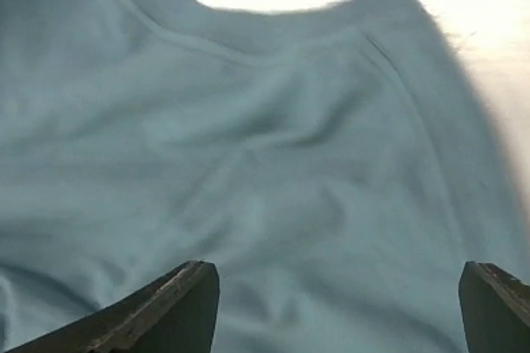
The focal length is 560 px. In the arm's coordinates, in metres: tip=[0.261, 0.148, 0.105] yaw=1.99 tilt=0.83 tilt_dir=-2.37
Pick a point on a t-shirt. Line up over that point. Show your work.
T-shirt: pixel (172, 142)
Spot straight below the gripper: (425, 223)
Offset right in the picture ≈ -0.130 m
Offset up in the picture ≈ 0.037 m
Picture right, in the arm's axes = (cos(yaw), sin(yaw)) = (cos(1.99), sin(1.99)) = (-0.407, 0.913)
Picture up, in the arm's axes = (-sin(yaw), cos(yaw)) = (-0.913, -0.407)
Move = offset right * picture right + offset up * picture up = -0.130 * (-0.407, 0.913) + 0.037 * (-0.913, -0.407) = (0.019, -0.134) m
New position = tip + move = (0.261, 0.148) + (0.019, -0.134) = (0.280, 0.014) m
Distance to move = sqrt(0.019^2 + (-0.134)^2) = 0.135 m
Lined up already (within 0.02 m)? 0.135 >= 0.02, so no
